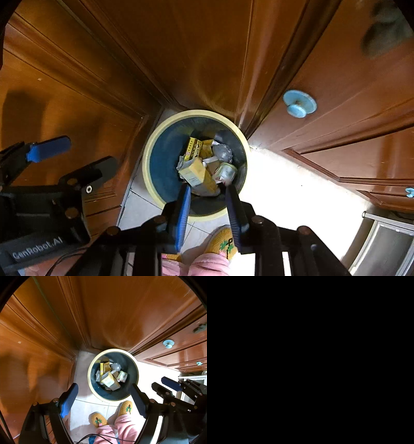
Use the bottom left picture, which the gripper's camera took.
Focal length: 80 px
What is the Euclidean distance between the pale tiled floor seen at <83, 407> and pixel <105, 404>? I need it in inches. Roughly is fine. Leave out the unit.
6

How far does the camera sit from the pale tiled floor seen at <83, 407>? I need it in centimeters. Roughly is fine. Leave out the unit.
46

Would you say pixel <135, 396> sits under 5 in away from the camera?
yes

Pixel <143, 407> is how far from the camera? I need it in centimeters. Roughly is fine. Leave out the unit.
7

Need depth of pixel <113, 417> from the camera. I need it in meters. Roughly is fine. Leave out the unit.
0.46

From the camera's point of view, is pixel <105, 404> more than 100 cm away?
no

